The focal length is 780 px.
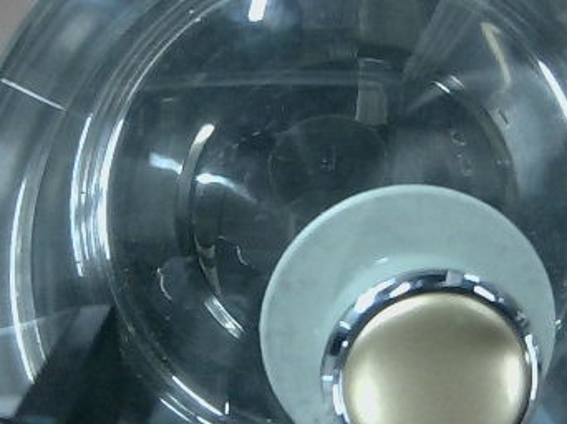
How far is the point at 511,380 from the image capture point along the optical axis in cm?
15.8

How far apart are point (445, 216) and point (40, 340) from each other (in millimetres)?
123

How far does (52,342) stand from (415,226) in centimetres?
11.7

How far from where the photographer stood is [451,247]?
0.548 feet

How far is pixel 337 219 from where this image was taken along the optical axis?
0.572 feet

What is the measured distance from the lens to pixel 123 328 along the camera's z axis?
0.248 metres

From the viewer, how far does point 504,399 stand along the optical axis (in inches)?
6.23

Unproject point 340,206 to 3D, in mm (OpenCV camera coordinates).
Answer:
(13, -1, 175)

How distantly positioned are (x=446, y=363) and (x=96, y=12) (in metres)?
0.122

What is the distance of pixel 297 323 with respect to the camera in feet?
0.580

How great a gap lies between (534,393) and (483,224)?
0.036 m

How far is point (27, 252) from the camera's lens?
0.707 ft

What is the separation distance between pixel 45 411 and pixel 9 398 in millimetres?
119

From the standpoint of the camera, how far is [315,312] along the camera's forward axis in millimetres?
173

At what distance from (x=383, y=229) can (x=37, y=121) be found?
97mm

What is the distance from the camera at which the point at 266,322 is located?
182mm

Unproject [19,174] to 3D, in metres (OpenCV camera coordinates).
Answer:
(-0.070, -0.010, 0.207)

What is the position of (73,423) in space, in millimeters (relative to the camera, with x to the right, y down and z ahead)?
(-31, 31, 118)
